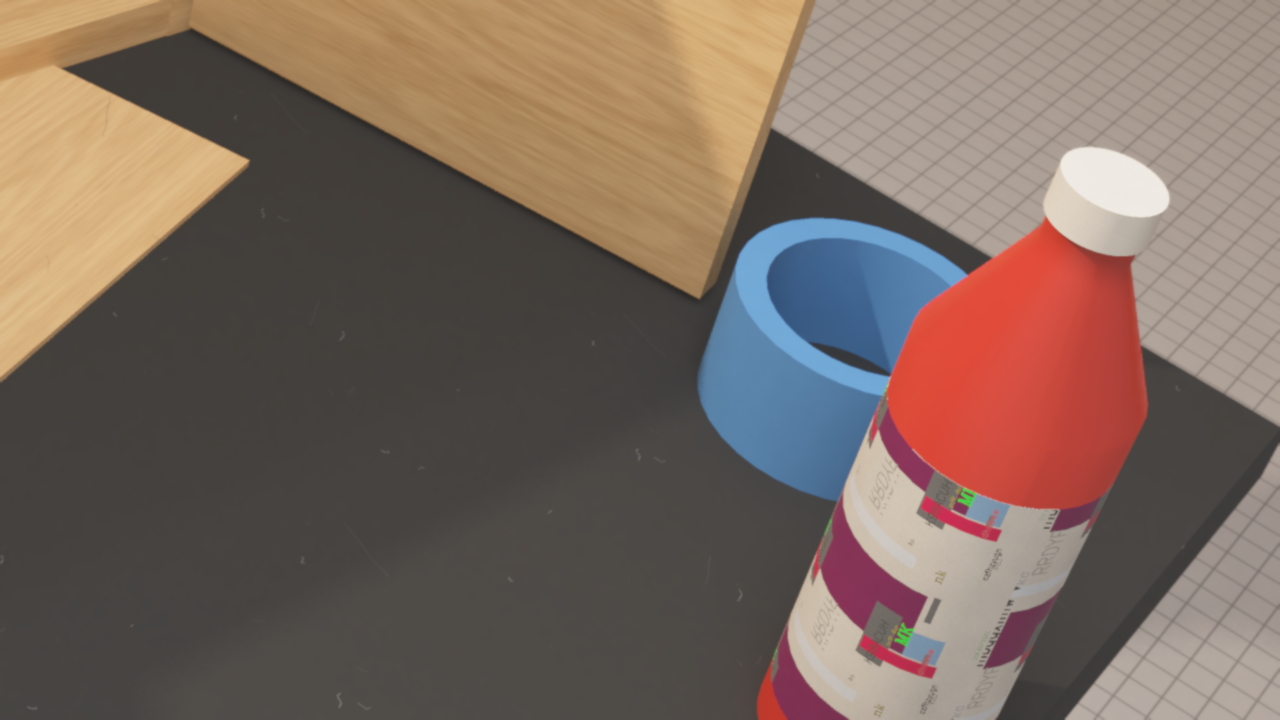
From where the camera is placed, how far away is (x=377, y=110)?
3.313ft

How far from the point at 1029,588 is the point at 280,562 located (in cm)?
23.0

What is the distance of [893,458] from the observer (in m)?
0.747

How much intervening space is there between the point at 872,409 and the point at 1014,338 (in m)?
0.180

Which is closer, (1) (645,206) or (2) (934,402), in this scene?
(2) (934,402)

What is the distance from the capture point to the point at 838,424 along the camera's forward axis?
0.899 meters

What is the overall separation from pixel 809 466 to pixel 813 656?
0.130m

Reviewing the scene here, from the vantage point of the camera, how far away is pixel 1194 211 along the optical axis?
2.935 metres

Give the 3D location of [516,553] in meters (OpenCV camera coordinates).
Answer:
(-0.039, 0.061, 0.856)

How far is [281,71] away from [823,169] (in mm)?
219

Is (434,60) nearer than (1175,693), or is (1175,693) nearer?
(434,60)

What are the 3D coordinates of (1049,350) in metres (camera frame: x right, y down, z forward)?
(0.108, -0.003, 0.714)

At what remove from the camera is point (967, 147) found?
2913 mm

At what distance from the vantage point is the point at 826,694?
2.596ft

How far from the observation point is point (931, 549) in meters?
0.747

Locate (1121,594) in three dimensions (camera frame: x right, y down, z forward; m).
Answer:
(0.164, 0.080, 0.920)

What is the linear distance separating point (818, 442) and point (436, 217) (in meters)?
0.175

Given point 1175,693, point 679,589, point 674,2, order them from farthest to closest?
point 1175,693 → point 674,2 → point 679,589

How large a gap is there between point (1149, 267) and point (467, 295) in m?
1.963

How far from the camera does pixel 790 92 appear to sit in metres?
2.904

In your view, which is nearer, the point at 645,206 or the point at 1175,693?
the point at 645,206

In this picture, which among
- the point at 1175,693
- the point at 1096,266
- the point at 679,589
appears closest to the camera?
the point at 1096,266

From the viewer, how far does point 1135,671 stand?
91.18 inches
